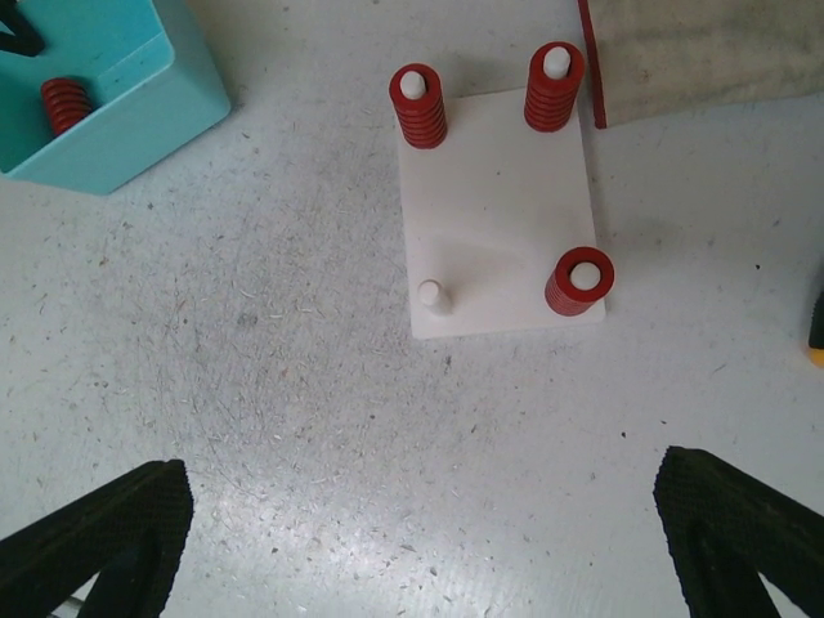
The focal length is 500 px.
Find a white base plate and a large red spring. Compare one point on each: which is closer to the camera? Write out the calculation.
White base plate: at (496, 200), depth ~ 32.4 cm
Large red spring: at (550, 95), depth ~ 28.1 cm
Depths: 28.1 < 32.4
Answer: large red spring
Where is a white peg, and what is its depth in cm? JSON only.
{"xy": [556, 61], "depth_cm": 26.9}
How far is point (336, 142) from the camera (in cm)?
36.1
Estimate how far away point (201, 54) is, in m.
0.34
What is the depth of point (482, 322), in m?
0.32
